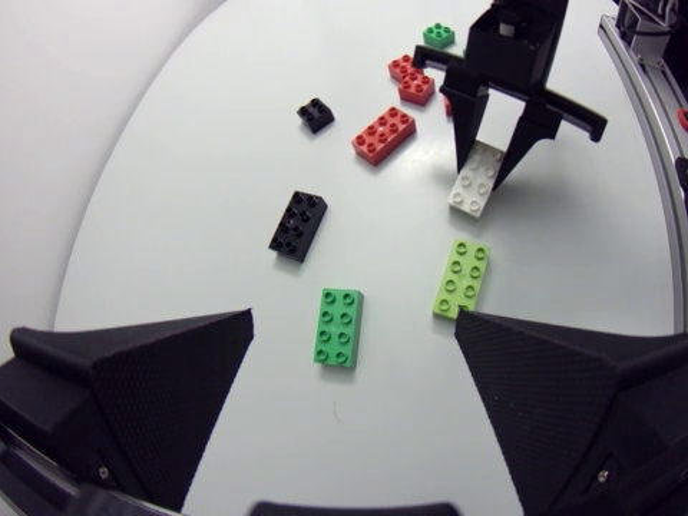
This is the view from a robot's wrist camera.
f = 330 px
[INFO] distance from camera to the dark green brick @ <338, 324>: 25.9 cm
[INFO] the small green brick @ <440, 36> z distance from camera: 33.4 cm
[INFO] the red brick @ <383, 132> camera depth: 30.2 cm
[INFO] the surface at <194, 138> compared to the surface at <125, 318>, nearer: the surface at <125, 318>
